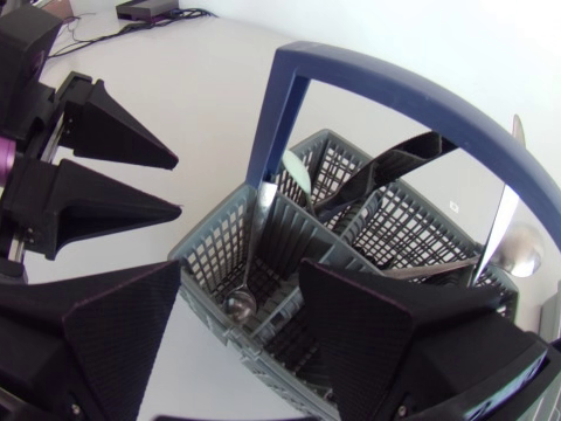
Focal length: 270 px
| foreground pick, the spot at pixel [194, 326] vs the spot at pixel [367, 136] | spot at pixel [194, 326] |
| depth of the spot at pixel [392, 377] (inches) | 1.9 |
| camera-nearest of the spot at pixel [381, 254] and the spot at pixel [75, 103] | spot at pixel [75, 103] |
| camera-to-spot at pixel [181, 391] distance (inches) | 7.0 |
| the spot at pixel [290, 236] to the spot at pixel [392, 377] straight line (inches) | 5.3 |
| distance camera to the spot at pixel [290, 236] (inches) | 7.0 |
